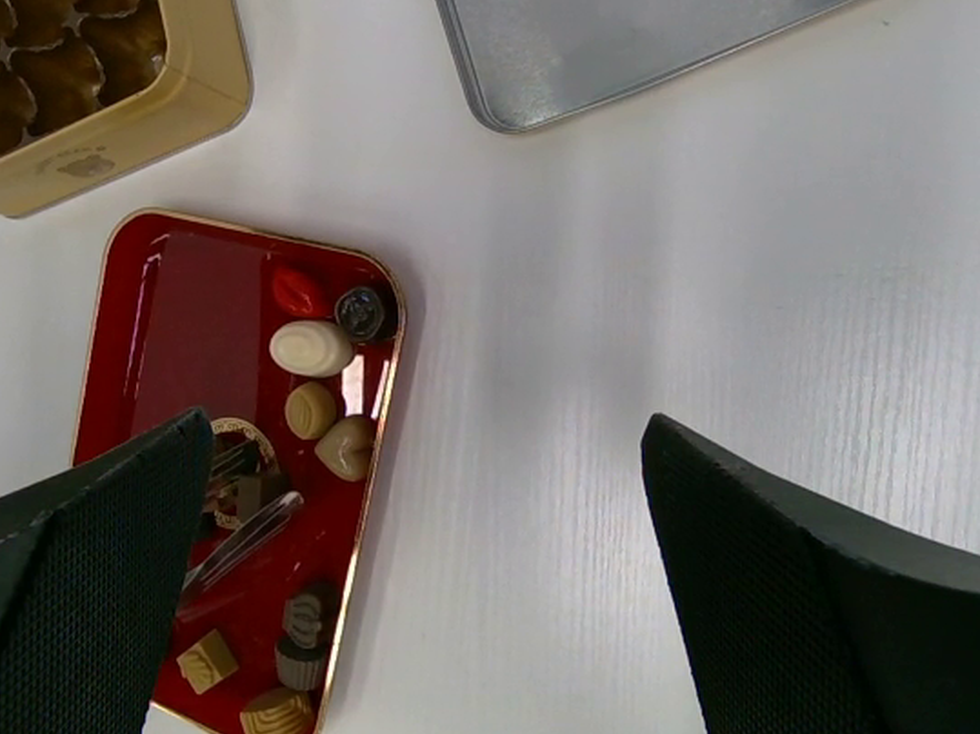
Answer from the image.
Operator: Of the two objects the red tray at column 190, row 313 and the gold box at column 64, row 44, which is at the smaller distance from the gripper's fingertips?
Robot: the red tray
Operator: If the gripper's fingertips can travel only 10 centimetres, is the chocolate at column 299, row 664 out of reach?
Robot: yes
